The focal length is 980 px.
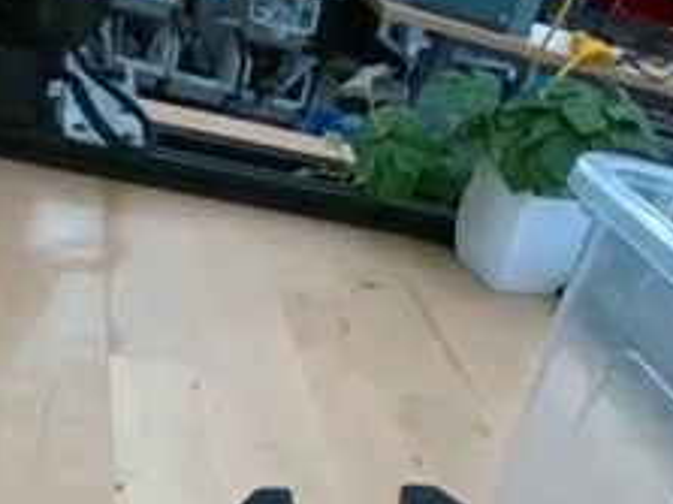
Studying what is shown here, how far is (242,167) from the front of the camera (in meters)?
0.653

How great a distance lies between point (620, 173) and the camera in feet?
1.130

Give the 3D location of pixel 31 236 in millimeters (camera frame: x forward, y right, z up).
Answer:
(504, -161, 8)

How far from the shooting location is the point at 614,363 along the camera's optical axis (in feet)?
1.075

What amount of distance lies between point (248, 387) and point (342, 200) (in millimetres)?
243

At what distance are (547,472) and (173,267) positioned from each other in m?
0.240

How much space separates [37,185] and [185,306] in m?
0.145

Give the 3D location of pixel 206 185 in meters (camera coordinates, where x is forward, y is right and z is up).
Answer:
(0.626, -0.084, 0.041)

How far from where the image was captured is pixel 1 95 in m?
0.581

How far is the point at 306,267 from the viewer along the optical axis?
577mm

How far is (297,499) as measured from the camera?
0.369 m

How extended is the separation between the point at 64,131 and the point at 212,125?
0.455ft

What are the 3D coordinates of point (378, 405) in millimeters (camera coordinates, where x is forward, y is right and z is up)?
(455, 18, -72)

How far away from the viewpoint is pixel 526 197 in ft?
1.963

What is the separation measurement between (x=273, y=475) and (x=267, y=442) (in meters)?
0.023

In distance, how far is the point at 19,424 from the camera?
356 mm

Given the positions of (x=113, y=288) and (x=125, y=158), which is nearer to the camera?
(x=113, y=288)

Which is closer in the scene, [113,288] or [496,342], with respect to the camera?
[113,288]

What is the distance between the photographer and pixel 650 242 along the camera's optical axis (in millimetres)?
292

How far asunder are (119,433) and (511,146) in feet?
1.039
